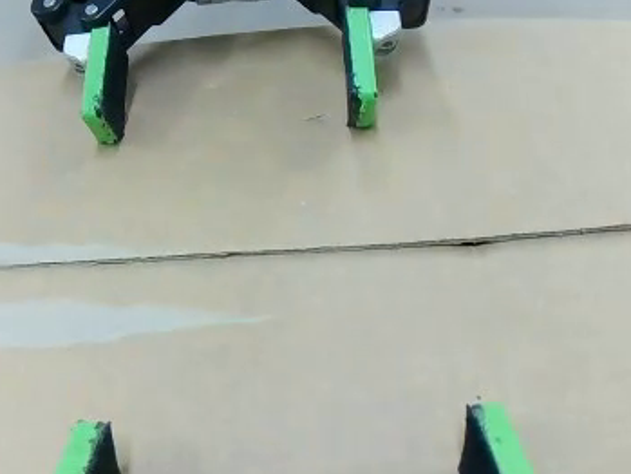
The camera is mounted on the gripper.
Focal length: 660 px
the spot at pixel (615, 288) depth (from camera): 18 cm
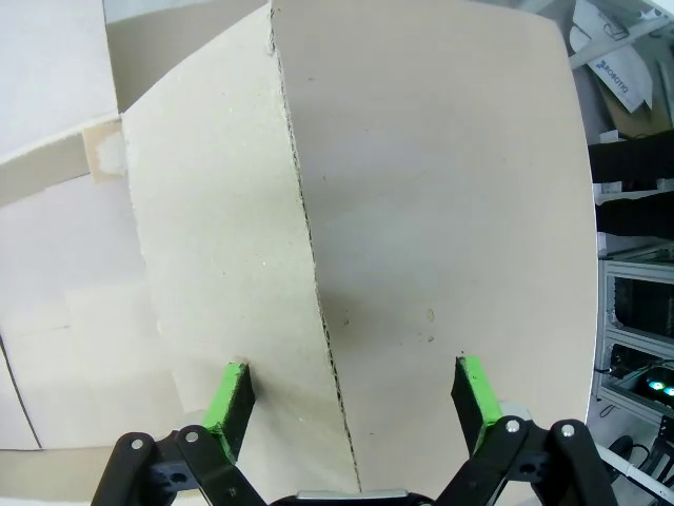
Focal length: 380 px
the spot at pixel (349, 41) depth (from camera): 30 cm
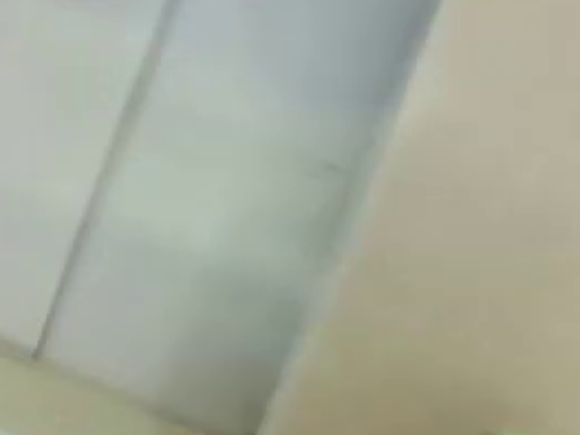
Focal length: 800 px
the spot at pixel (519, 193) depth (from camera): 20 cm
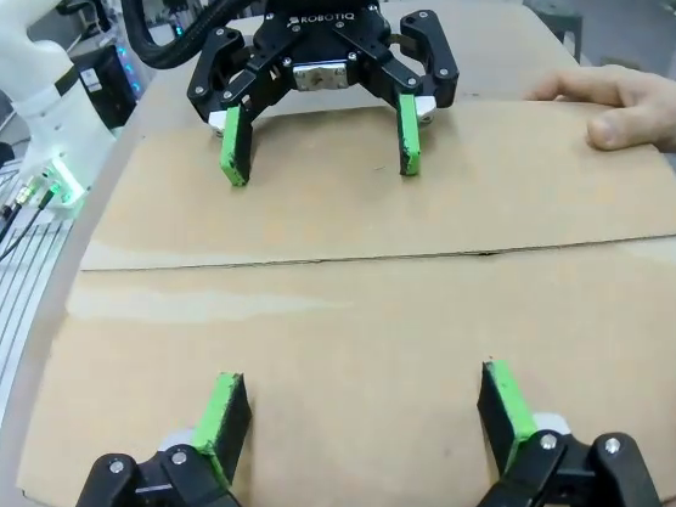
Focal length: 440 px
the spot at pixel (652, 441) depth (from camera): 12 cm
